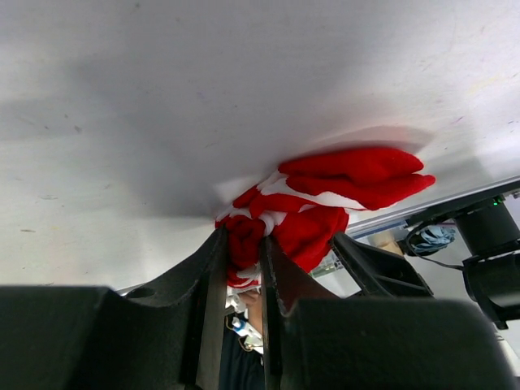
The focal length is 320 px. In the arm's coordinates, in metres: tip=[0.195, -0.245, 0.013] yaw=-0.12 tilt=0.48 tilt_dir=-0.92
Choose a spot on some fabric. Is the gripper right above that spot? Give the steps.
Fabric: at (301, 206)
Where the gripper would land: (246, 234)
Offset right in the picture: about 0.025 m
Offset up in the picture: about 0.014 m
Picture right, in the arm's axes = (cos(yaw), sin(yaw)) = (cos(-0.12), sin(-0.12)) = (0.993, -0.120)
Picture up, in the arm's axes = (-sin(yaw), cos(yaw)) = (0.120, 0.993)
Move = offset right * picture right + offset up * picture up = 0.025 * (0.993, -0.120) + 0.014 * (0.120, 0.993) = (0.027, 0.011) m
New position = tip + move = (0.195, -0.245) + (0.027, 0.011) = (0.222, -0.234) m
Distance to move = sqrt(0.027^2 + 0.011^2) = 0.029 m
Lined up (within 0.02 m)? 0.029 >= 0.02, so no
